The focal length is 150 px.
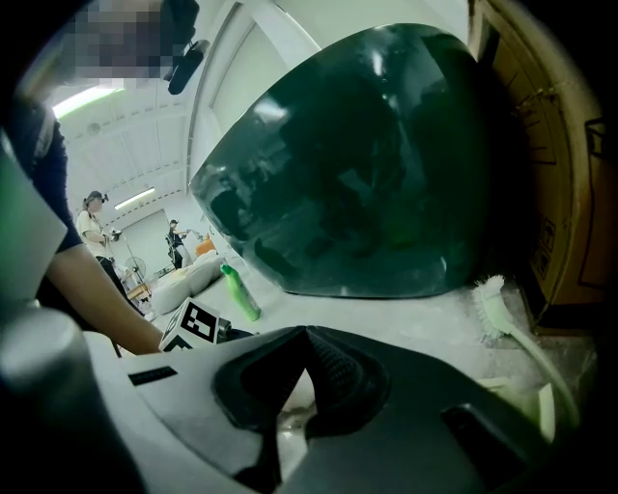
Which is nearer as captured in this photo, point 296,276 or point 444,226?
point 444,226

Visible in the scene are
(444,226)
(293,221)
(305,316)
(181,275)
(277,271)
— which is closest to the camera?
(444,226)

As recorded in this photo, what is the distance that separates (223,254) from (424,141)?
76.47 inches

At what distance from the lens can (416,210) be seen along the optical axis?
0.20m

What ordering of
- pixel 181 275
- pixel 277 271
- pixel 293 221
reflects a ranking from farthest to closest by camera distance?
1. pixel 181 275
2. pixel 277 271
3. pixel 293 221

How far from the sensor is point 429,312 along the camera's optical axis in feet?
0.83

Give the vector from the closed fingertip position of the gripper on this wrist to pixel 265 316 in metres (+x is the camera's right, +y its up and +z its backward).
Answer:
(-0.154, -0.184, -0.382)

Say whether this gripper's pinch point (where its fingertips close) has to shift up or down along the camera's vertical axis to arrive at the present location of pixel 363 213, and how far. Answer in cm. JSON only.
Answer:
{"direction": "up", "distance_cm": 11.9}

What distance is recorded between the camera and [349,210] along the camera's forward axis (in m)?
0.26

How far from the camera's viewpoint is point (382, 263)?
0.941 feet

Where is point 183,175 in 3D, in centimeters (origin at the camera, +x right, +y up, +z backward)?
(-335.4, 202.6, -292.5)

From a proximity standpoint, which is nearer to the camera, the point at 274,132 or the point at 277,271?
the point at 274,132

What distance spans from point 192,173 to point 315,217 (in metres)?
4.19

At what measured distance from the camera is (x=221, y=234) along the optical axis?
0.55 m

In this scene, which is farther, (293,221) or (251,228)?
(251,228)

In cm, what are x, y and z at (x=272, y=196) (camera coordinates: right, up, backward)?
(-8.5, 12.5, -31.6)

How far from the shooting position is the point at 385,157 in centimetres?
18.2

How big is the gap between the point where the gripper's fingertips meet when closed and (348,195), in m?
0.21

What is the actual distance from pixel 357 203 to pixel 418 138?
0.14 meters

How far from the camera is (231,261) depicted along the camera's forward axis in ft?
5.32

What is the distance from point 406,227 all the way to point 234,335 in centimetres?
35.6

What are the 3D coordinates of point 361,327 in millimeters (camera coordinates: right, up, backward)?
(119, -177, -305)

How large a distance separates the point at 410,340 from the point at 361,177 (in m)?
0.31

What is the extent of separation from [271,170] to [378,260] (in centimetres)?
29.1

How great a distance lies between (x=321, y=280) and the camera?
0.41 m

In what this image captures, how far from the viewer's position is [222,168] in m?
0.33

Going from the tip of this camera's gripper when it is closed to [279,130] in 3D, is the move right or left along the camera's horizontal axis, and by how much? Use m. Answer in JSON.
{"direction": "left", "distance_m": 0.048}
